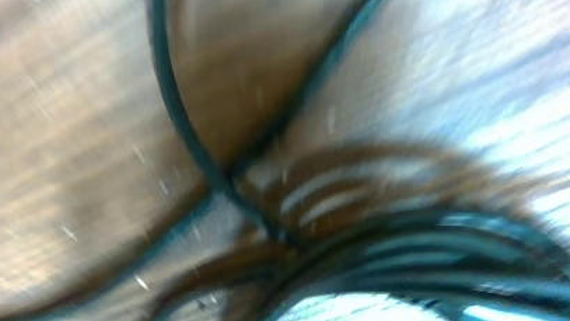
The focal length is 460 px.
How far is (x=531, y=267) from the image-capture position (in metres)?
0.110

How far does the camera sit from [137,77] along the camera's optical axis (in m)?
0.100

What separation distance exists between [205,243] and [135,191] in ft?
0.071

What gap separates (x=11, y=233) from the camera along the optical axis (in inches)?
4.45

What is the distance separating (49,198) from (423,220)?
0.302 ft

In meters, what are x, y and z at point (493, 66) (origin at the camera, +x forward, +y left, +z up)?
(0.099, -0.042, 0.019)

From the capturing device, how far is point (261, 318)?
4.62 inches

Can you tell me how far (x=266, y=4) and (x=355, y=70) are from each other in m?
0.023

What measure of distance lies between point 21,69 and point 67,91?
0.012 metres

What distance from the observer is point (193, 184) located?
0.353 feet

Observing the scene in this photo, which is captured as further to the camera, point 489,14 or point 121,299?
point 121,299

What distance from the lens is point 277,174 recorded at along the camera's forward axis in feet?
0.350

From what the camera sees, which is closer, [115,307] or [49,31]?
[49,31]

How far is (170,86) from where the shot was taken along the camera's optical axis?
0.328 feet

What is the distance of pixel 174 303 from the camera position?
0.391ft

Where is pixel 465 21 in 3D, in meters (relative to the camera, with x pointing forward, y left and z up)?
(0.096, -0.035, 0.027)

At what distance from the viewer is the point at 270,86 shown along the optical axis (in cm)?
10.0

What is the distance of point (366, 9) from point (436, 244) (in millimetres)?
55

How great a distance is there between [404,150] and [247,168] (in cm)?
3.5

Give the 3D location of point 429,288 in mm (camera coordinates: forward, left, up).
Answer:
(111, -34, -31)
